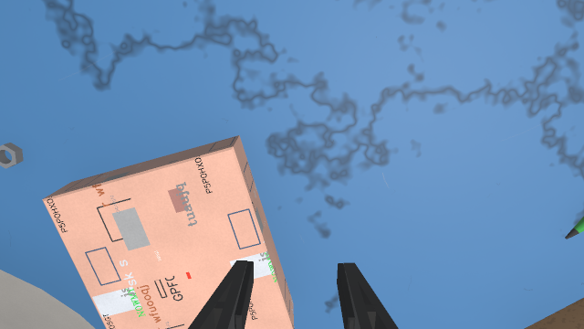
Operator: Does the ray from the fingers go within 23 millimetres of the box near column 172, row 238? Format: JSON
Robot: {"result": false}
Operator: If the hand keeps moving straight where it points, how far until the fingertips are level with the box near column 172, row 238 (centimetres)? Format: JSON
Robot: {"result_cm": 3}
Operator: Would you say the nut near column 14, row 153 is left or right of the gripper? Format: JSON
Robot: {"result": "left"}
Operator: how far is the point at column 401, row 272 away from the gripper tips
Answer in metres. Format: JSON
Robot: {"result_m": 0.09}
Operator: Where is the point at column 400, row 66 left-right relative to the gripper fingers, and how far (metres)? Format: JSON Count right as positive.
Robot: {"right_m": 0.05}
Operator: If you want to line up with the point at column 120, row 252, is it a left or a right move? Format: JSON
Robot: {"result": "left"}
